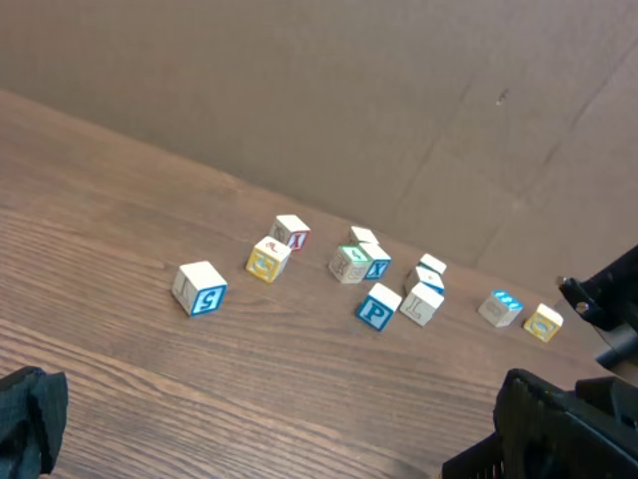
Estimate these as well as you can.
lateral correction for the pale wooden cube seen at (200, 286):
Left 0.051 m.
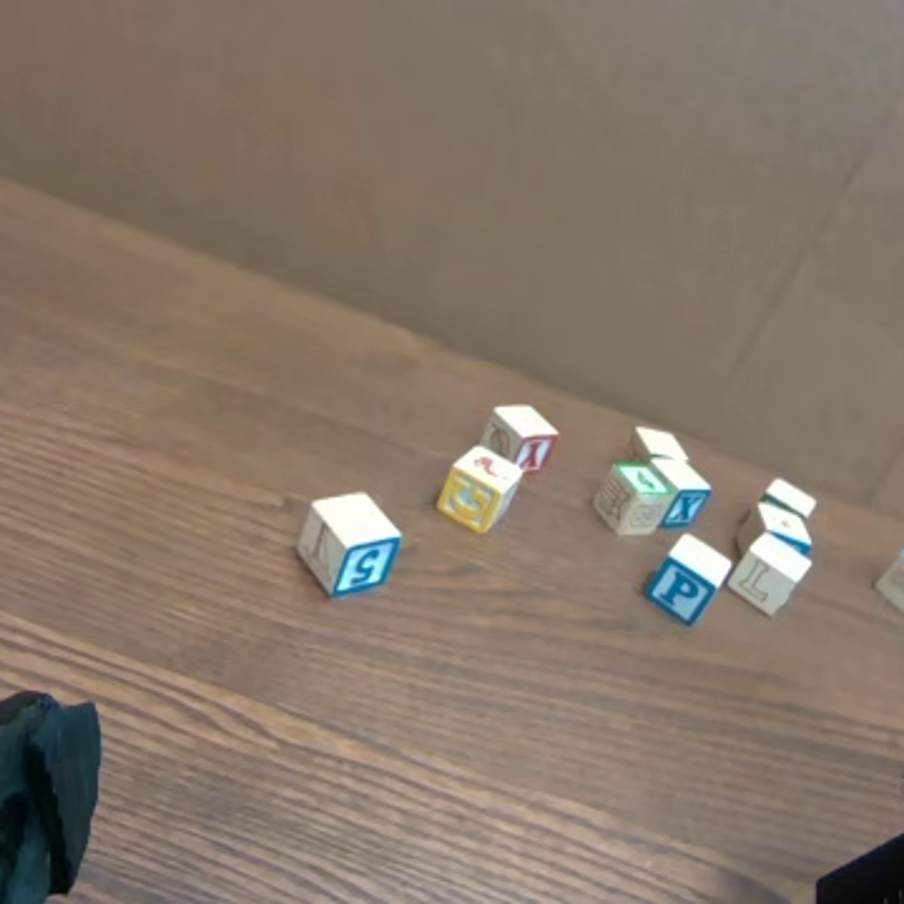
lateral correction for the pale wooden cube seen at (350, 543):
Left 0.050 m.
